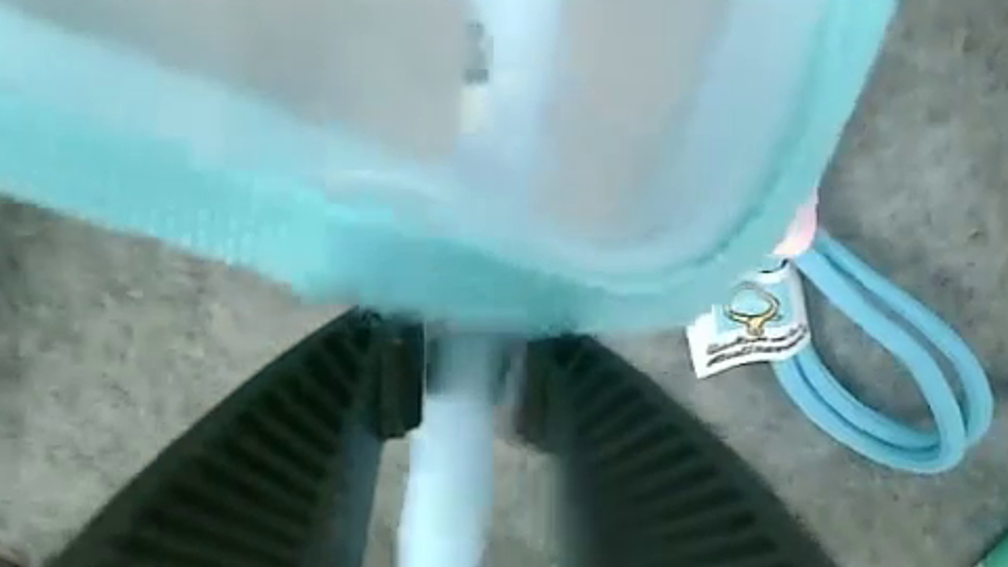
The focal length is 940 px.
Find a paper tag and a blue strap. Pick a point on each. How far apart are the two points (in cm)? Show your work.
Paper tag: pixel (761, 326), depth: about 22.7 cm
Blue strap: pixel (897, 322), depth: about 22.7 cm
Offset in the image plane: about 3.2 cm
Depth offset = 22.7 - 22.7 = 0.0 cm
Distance = sqrt(offset in the image plane^2 + depth offset^2) = sqrt(3.2^2 + 0.0^2) = 3.2 cm
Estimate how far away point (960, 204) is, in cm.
21.4
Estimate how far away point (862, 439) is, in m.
0.24
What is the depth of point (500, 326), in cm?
12.7
